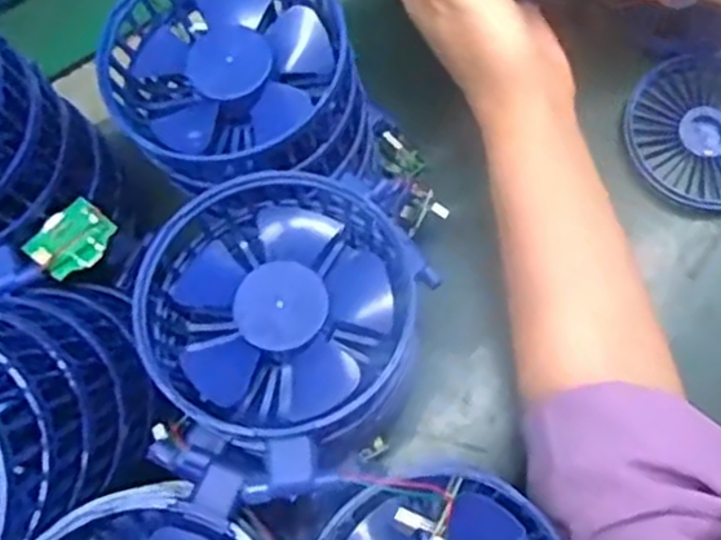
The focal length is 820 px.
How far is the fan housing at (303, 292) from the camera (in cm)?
28.8
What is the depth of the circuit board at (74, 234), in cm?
32.8
